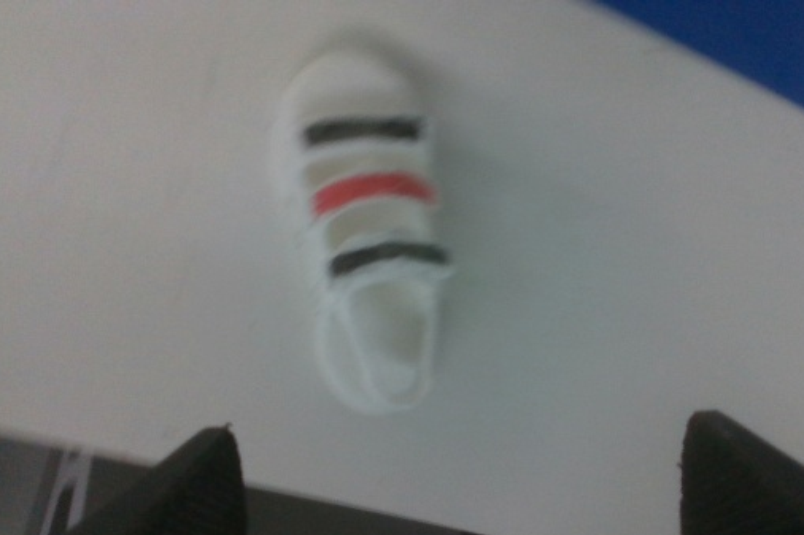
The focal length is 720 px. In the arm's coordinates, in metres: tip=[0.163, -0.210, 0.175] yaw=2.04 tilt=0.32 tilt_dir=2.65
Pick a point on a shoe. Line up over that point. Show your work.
Shoe: at (367, 230)
Going straight down, the gripper lands at: (361, 308)
Gap right in the image ≈ 0.003 m
Gap up in the image ≈ 0.026 m
Image right, in the arm's axes = (cos(yaw), sin(yaw)) = (cos(2.04), sin(2.04)) = (-0.452, 0.892)
Image up, in the arm's axes = (-sin(yaw), cos(yaw)) = (-0.892, -0.452)
Move = gap right × image right + gap up × image up = 0.003 × (-0.452, 0.892) + 0.026 × (-0.892, -0.452) = (-0.025, -0.009) m
Goal = tip + move = (0.163, -0.210) + (-0.025, -0.009) = (0.138, -0.219) m
Distance to move = √((-0.025)² + (-0.009)²) = 0.027 m
Lined up already (within 0.02 m)? 0.027 ≥ 0.02, so no
